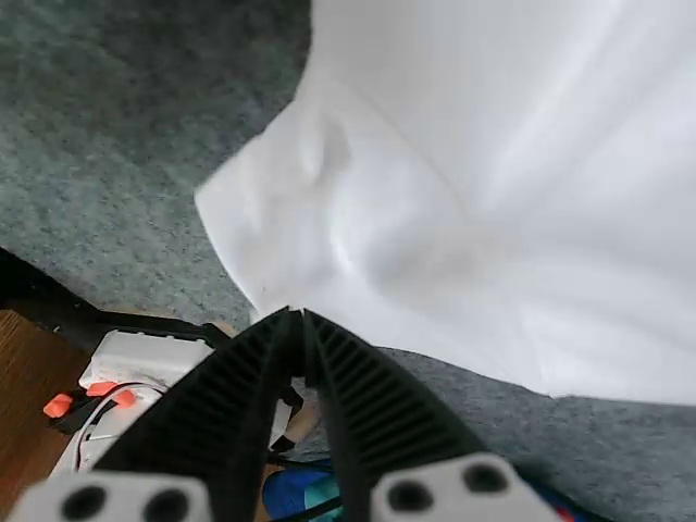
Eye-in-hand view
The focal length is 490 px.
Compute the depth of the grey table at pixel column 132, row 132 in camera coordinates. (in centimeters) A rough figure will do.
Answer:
14
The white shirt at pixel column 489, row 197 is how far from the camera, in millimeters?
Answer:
132
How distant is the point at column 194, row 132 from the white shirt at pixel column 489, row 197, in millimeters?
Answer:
83
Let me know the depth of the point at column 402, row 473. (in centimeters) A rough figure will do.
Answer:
8
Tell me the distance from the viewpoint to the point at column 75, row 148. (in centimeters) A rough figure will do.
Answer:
15
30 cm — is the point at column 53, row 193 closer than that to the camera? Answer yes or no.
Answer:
yes
